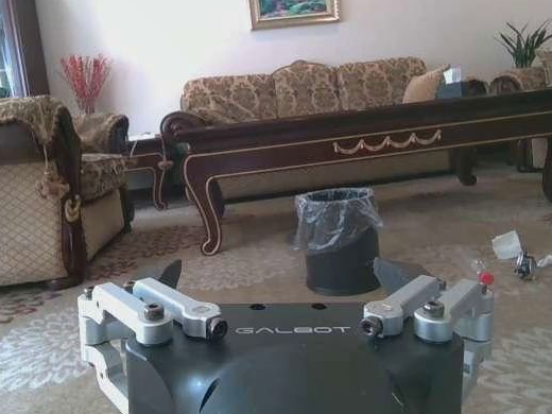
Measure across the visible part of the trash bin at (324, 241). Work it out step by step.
Actual size ≈ 22.4 cm
Edge pixels: (295, 241), (377, 241)
Size in the image = 377 - 295 = 82 px
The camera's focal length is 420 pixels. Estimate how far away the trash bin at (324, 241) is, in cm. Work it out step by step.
Depth = focal length × actual size / size in the image = 420 × 22.4 / 82 = 114.7 cm
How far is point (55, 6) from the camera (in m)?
3.507
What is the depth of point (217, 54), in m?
3.654
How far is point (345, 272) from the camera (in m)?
1.129
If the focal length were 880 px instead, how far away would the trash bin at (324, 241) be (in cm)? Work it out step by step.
Depth = focal length × actual size / size in the image = 880 × 22.4 / 82 = 240.4 cm
